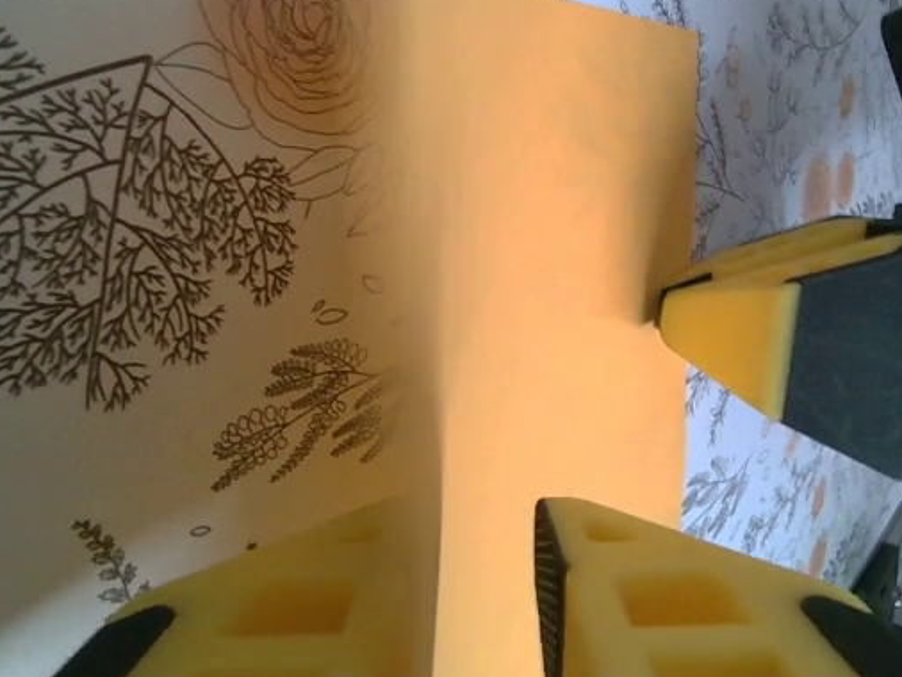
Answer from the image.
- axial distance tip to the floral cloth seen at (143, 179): 2.2 cm
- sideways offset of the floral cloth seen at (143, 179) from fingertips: left 4.7 cm
